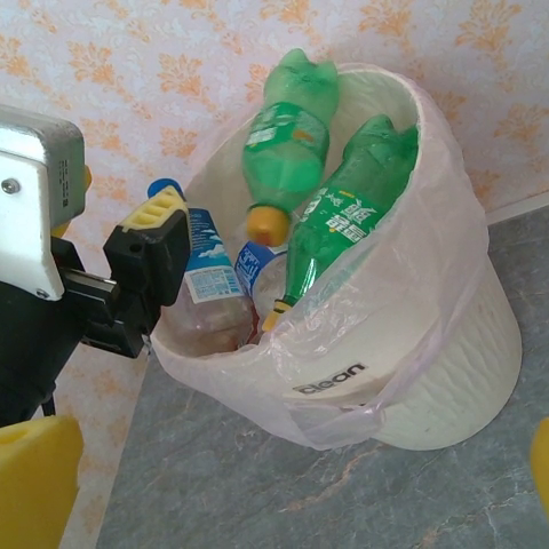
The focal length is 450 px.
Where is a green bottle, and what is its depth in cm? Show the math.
Location: (285, 151)
Edge pixels: (247, 140), (325, 156)
Size in the image = sqrt((325 - 247)^2 + (156 - 140)^2) = 80 px
Actual size ≈ 5.7 cm
Distance = focal length * actual size / size in the image = 450 * 5.7 / 80 = 32.1 cm
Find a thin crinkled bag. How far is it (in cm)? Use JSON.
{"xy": [366, 332], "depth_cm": 24.0}
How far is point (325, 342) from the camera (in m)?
0.22
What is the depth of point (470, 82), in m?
0.46
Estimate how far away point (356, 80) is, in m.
0.36
